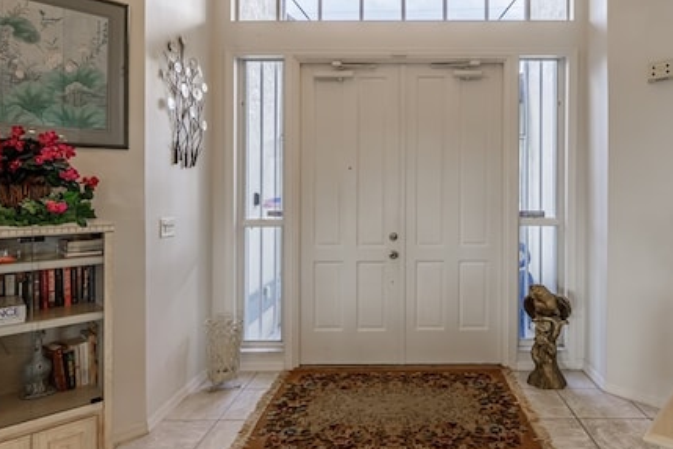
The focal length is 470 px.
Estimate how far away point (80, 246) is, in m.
2.14
